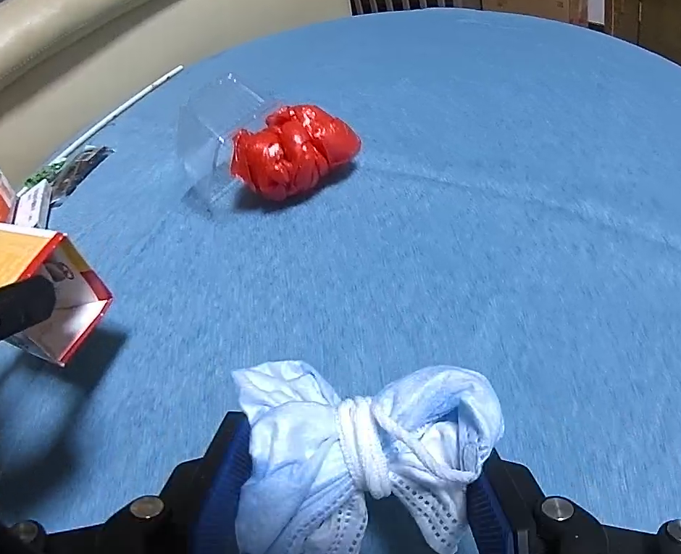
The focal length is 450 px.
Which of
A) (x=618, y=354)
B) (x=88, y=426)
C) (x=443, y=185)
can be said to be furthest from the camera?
(x=443, y=185)

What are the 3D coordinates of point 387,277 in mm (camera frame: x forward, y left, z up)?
(215, -23, 0)

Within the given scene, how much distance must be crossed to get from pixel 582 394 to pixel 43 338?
22.3 centimetres

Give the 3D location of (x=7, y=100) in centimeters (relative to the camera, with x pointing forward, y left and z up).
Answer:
(46.0, 46.5, 25.5)

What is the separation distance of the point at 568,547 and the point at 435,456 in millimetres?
40

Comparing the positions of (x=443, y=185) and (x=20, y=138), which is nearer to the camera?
(x=443, y=185)

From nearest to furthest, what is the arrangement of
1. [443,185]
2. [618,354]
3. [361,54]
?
[618,354]
[443,185]
[361,54]

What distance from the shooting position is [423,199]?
0.828ft

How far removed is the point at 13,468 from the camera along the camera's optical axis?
17.9 cm

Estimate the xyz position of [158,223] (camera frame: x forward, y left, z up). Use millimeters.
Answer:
(302, 131, 39)

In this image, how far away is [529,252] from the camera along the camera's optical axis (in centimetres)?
20.7

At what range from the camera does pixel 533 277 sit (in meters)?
0.20

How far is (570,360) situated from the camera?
16.2 cm

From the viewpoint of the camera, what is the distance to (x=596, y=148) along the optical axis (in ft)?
0.84

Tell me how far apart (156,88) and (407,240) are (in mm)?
543

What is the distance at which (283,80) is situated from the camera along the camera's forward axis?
1.477 ft

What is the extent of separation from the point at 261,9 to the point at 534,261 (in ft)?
2.41

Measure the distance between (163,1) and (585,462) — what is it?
77.2cm

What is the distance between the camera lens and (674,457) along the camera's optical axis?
0.397ft

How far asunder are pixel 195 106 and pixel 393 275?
147 millimetres

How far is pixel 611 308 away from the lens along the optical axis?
173 millimetres

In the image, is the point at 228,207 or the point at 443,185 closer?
the point at 443,185

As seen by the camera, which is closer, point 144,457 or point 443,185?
point 144,457
